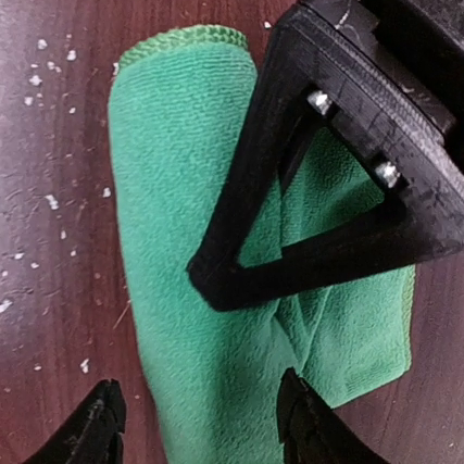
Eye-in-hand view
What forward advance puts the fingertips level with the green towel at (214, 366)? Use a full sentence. The remaining forward travel before the fingers are even with the green towel at (214, 366) is 13 millimeters.
